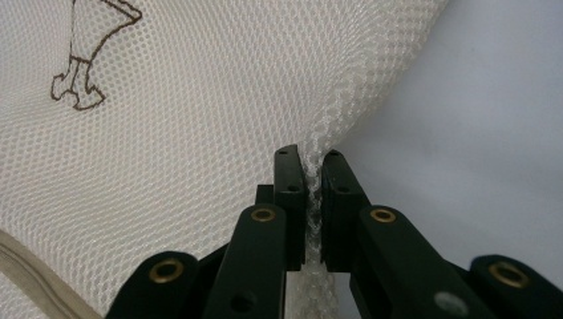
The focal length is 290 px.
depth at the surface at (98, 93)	17.2 centimetres
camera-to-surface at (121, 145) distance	16.2 centimetres
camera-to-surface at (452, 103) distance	13.6 centimetres
